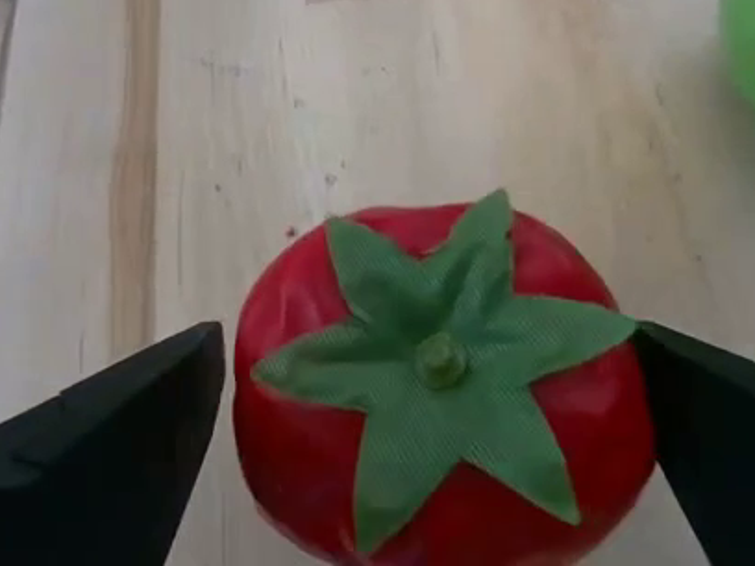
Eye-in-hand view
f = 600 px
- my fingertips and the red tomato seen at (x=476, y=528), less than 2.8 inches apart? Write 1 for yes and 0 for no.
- 1
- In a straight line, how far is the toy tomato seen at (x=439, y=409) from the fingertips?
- I estimate 3.5 centimeters.
